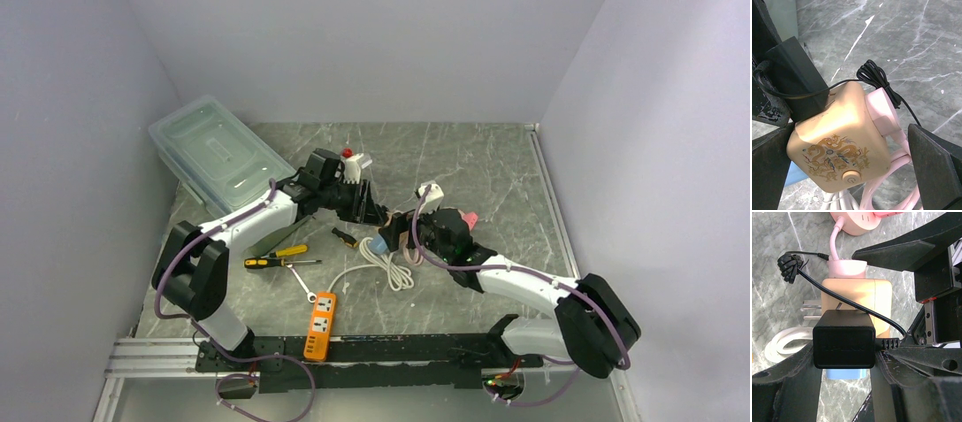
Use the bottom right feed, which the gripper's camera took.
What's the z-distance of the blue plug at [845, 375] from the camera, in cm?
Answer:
Around 16.5 cm.
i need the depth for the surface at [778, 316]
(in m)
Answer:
Around 0.250 m.
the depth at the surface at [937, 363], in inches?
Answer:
Around 5.4 in.
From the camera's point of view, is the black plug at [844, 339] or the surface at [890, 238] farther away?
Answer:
The surface at [890, 238].
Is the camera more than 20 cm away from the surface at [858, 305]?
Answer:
No.
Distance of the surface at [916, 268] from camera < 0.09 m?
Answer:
No.
